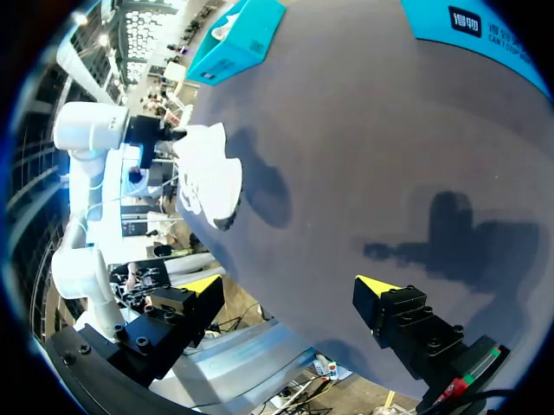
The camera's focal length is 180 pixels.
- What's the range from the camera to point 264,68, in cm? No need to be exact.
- 39 cm.
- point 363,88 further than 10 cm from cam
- Yep.
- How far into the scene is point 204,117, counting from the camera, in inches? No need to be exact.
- 25 in.
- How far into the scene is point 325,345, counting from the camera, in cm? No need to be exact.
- 29 cm.
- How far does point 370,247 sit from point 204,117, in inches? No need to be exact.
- 30 in.
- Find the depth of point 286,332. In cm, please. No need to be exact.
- 64 cm.
